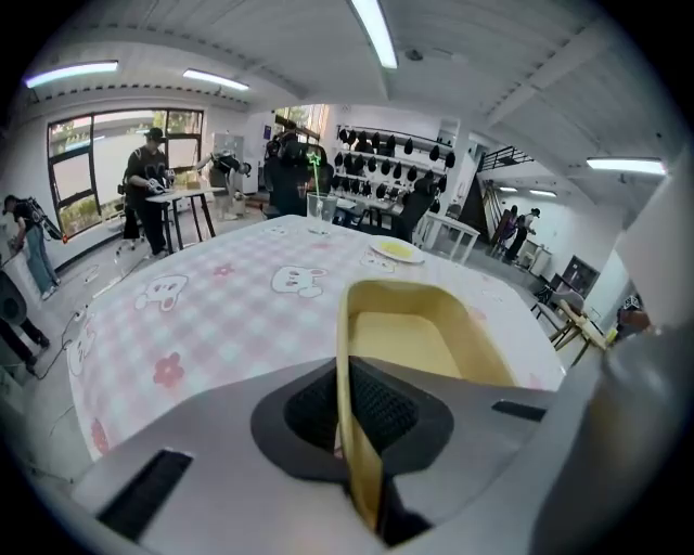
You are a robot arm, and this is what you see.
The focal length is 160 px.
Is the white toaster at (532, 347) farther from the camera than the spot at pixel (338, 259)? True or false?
I don't see any white toaster in this image.
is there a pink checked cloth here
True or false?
True.
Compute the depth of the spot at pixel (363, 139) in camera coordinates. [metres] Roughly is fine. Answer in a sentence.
I'd say 2.3 m.
